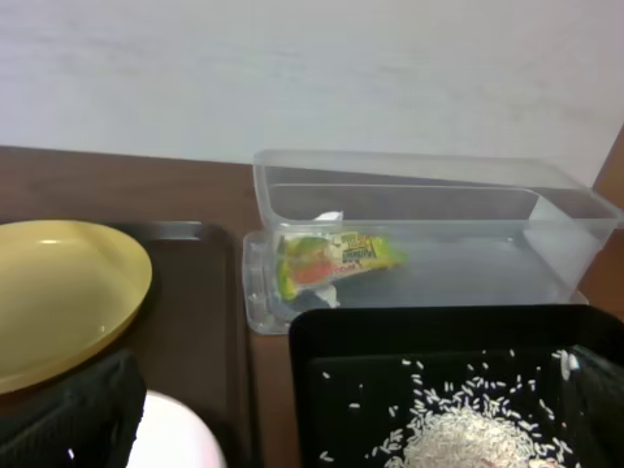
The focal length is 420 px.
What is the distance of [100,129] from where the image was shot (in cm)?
57.5

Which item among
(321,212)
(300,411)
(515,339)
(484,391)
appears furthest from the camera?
(321,212)

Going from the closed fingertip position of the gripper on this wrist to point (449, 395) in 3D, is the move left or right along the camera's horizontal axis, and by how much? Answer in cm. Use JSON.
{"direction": "right", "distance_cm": 9.1}

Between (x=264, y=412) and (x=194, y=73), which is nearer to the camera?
(x=264, y=412)

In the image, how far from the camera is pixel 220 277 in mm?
383

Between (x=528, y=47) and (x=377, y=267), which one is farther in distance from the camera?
(x=528, y=47)

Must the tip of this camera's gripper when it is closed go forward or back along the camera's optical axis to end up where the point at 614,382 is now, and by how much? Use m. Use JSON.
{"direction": "back", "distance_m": 0.025}

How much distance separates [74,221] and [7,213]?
0.104m

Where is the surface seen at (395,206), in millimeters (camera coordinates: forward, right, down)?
(442, 90, -30)

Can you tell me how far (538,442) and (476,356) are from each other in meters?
0.076

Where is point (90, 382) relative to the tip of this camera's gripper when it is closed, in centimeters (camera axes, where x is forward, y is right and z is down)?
(-1.2, -4.8, -0.6)

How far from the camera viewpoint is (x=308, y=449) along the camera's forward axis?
0.254 meters

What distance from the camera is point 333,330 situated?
1.005ft

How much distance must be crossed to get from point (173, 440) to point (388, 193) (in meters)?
0.303

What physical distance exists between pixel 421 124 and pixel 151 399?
19.84 inches

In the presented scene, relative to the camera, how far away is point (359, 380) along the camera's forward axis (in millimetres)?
300

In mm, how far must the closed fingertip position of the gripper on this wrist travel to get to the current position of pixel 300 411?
196

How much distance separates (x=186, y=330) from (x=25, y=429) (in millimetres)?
267

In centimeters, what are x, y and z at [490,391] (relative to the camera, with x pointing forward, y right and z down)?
(30.0, 13.2, 11.6)

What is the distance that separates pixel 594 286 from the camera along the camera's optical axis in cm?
43.7

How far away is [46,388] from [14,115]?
430 mm

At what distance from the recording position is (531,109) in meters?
0.591

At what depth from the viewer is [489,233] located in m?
0.337

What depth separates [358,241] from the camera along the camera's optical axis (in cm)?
31.6

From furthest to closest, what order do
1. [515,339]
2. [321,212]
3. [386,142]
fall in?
[386,142] → [321,212] → [515,339]

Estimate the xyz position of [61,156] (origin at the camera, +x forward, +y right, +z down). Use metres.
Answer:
(0.570, -0.324, -0.101)
